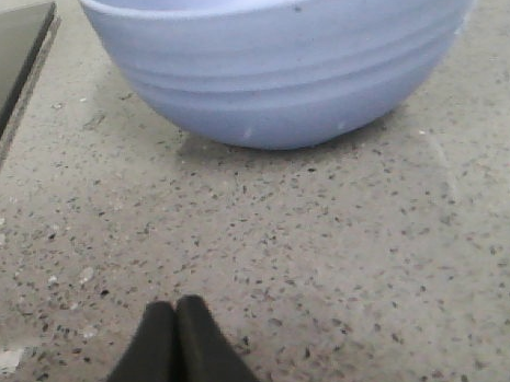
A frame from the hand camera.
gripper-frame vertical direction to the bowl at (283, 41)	Up.
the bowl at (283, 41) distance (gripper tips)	8 cm.
